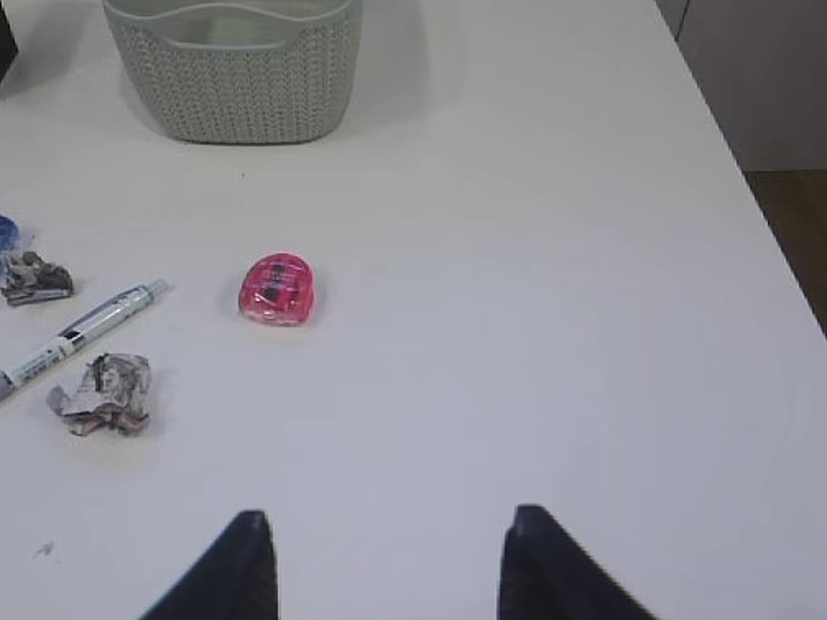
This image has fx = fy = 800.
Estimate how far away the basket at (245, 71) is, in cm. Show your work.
Physical span ≈ 13.5 cm
Edges: (127, 71), (352, 71)
Span in pixels = 352 - 127 = 225 px
Distance from the camera = focal length * physical span / span in pixels = 800 * 13.5 / 225 = 48.0 cm
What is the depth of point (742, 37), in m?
1.339
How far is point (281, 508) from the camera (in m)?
0.364
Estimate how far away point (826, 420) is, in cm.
39.9
